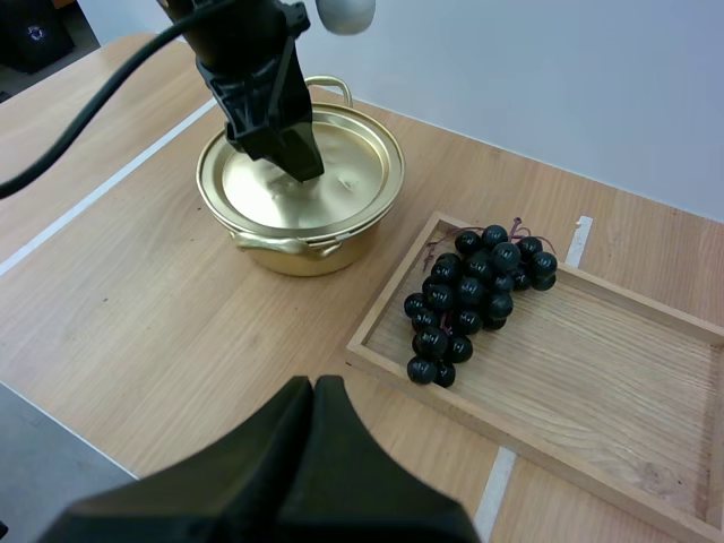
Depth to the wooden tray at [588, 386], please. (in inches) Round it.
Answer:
13 inches
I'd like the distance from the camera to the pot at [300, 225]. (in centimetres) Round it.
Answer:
33 centimetres
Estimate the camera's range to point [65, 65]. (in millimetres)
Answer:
2050 millimetres
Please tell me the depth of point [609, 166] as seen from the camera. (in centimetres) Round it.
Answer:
45 centimetres
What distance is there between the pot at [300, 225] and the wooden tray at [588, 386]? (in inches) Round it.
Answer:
10 inches
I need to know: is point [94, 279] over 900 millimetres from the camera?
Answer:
no
